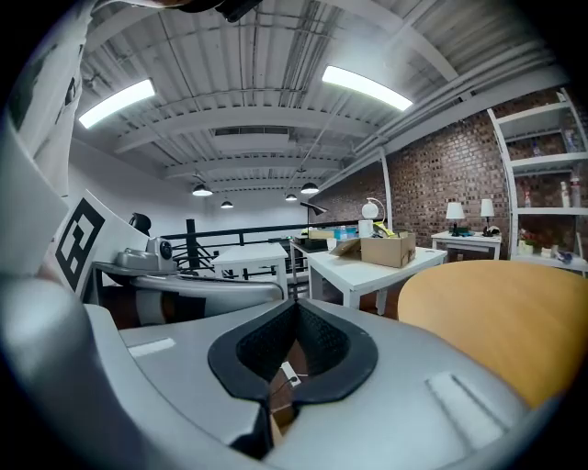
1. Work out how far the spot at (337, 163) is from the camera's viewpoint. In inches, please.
about 157.7 in
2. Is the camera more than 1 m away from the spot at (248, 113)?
yes
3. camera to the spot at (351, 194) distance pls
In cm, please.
about 385.2 cm
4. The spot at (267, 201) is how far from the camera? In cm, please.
about 523.9 cm
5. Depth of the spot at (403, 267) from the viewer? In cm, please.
about 52.5 cm
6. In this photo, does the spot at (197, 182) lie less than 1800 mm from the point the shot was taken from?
no
